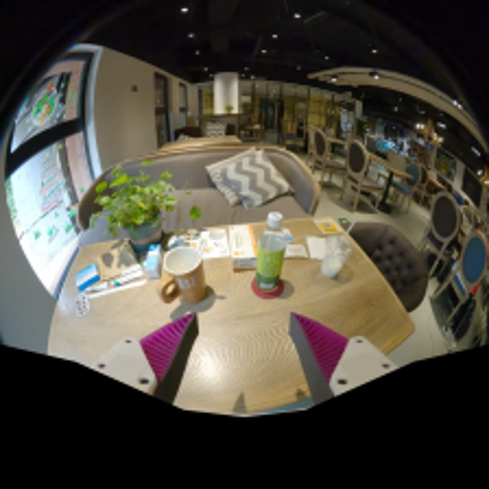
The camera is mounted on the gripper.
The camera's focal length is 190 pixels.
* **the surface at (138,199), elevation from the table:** 202 millimetres
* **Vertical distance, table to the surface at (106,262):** 32 millimetres
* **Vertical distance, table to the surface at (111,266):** 19 millimetres
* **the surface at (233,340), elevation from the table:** 0 millimetres
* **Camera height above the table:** 417 millimetres
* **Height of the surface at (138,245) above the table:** 39 millimetres
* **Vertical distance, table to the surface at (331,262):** 48 millimetres
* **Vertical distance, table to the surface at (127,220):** 146 millimetres
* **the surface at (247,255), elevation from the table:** 51 millimetres
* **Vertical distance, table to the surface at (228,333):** 0 millimetres
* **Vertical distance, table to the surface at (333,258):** 63 millimetres
